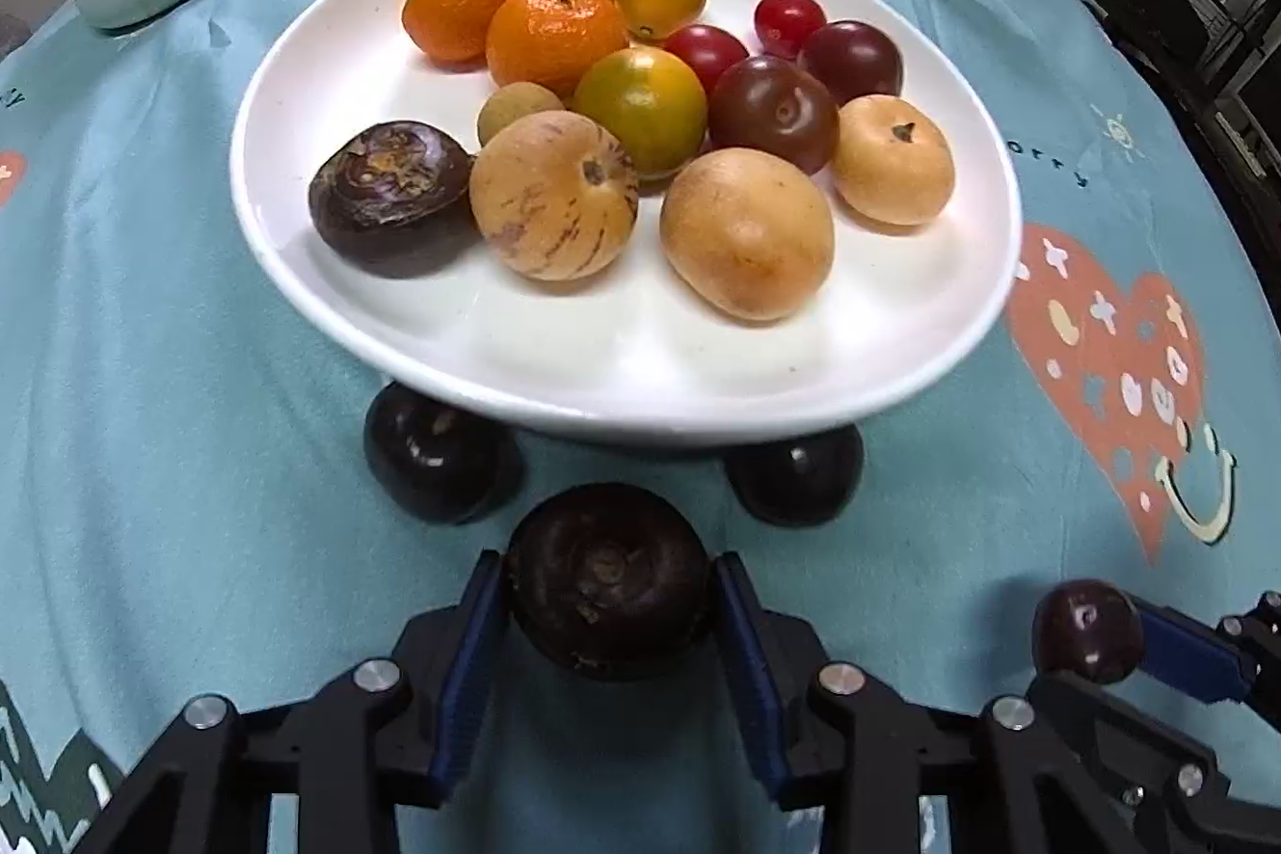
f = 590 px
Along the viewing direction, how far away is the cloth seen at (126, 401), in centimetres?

13.4

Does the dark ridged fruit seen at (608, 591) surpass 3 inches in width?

nope

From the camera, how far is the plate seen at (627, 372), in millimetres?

142

